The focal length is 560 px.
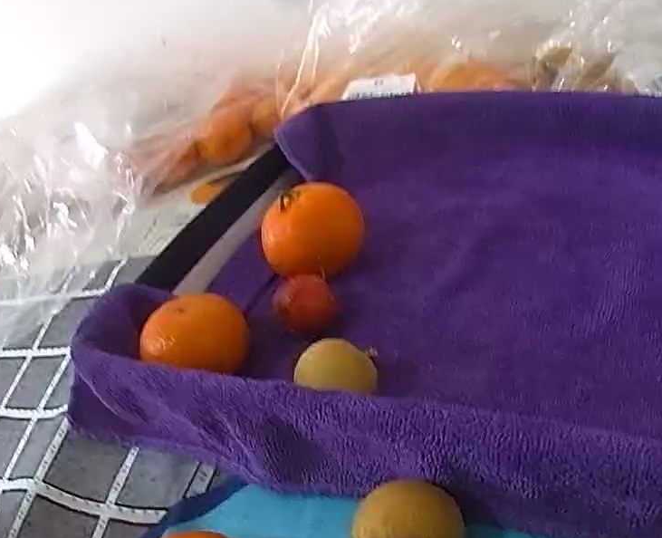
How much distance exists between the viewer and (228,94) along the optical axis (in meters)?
0.393

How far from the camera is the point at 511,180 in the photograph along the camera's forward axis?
0.255m

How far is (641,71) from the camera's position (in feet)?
0.842

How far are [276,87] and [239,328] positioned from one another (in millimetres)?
249

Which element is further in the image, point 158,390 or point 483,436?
point 158,390

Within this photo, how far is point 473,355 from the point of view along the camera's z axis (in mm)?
172

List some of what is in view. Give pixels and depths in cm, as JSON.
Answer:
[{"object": "small red fruit", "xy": [302, 303], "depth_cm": 19.8}, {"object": "purple towel", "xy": [572, 237], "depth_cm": 20.6}, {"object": "yellowish fruit", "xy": [337, 367], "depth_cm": 16.2}, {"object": "yellow-green fruit", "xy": [409, 527], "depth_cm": 11.6}]

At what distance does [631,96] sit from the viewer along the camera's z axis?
23.5 cm

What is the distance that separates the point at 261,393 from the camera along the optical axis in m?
0.145

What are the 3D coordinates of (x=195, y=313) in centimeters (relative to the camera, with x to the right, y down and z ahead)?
(-4.8, 1.4, 19.5)

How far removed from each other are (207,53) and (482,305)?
0.408 m

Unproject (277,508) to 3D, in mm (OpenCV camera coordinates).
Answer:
(-18, 69, 156)

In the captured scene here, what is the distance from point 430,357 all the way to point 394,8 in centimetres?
27.7

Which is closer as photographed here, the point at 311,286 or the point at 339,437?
the point at 339,437

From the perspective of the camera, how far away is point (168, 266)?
0.242 m

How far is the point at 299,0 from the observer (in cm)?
43.1

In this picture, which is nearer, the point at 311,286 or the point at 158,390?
the point at 158,390

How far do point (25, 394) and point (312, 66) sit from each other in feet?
0.892
